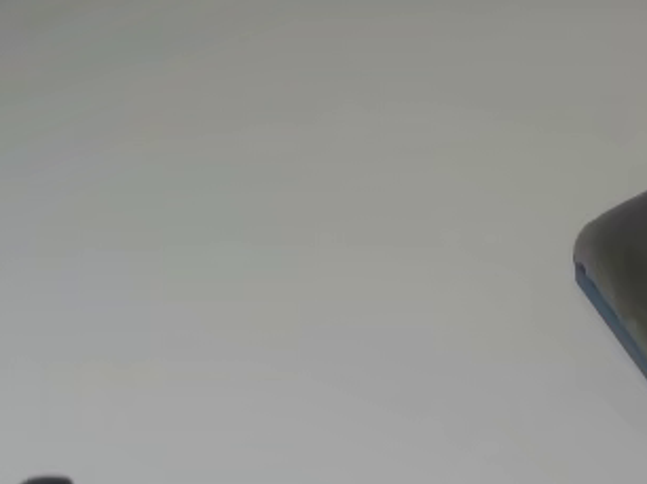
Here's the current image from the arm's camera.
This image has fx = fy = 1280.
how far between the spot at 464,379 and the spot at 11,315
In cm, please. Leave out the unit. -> 16.9
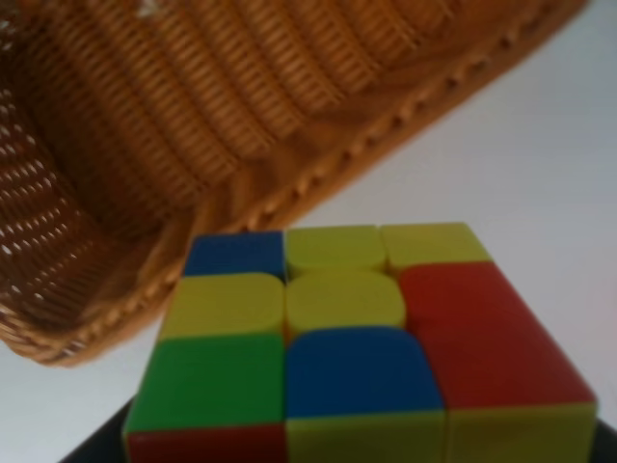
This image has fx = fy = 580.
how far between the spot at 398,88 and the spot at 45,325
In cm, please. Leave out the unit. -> 17.6
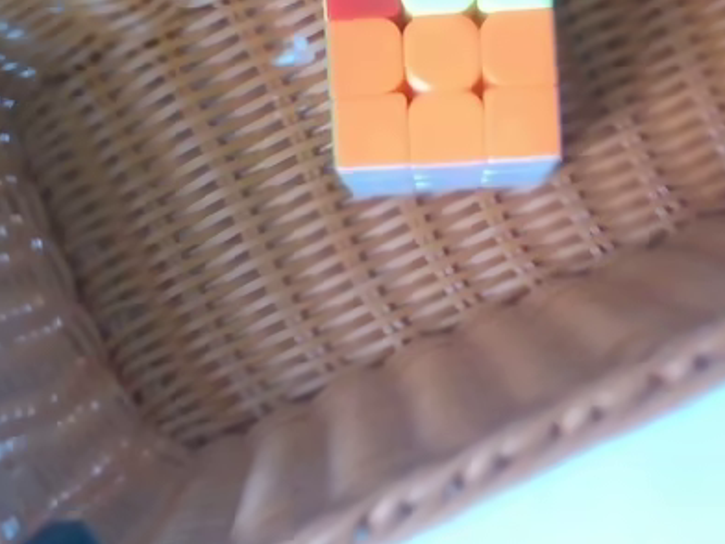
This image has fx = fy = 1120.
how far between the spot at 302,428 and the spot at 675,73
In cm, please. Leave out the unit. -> 14.4
